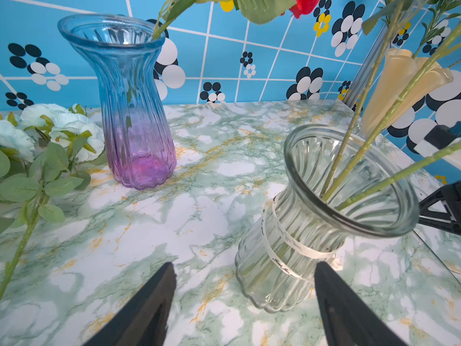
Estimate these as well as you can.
> If you want to line up with the thick green stem at (12, 265), is it a left or a right move?
For the thick green stem at (12, 265), it's left.
> how far forward along the approach axis is the thick green stem at (12, 265) relative to the finger tips
0.080 meters from the fingertips.
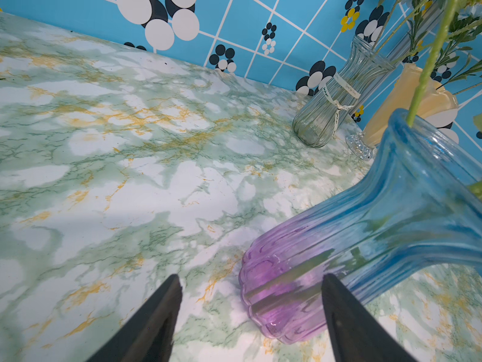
> If you want to line up with the vase at (315, 122), is it a left or a right move?
For the vase at (315, 122), it's right.
> how far forward along the approach axis is the vase at (315, 122) relative to the finger tips
0.402 meters from the fingertips.
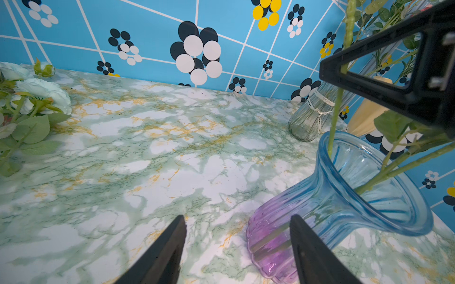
> If you want to line up with the vase at (391, 208), is it a left or a right move?
For the vase at (391, 208), it's right.
> how far forward along the approach axis is the vase at (391, 208) relative to the finger tips
0.043 meters from the fingertips.
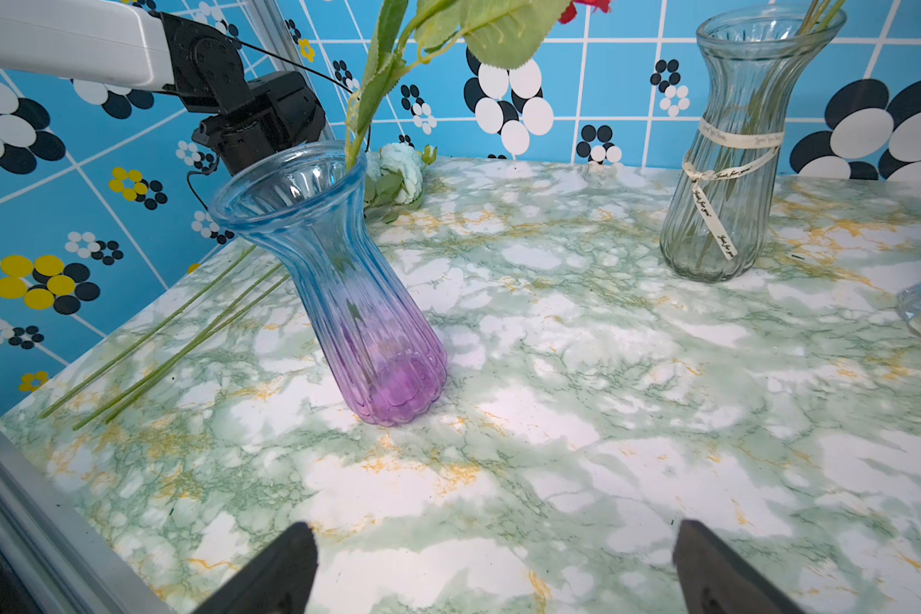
> If you want to line up with the vase at (279, 187), is it a left or a right move?
For the vase at (279, 187), it's left.
> how far forward along the approach axis is the vase at (279, 187) relative to the finger tips
0.228 meters from the fingertips.
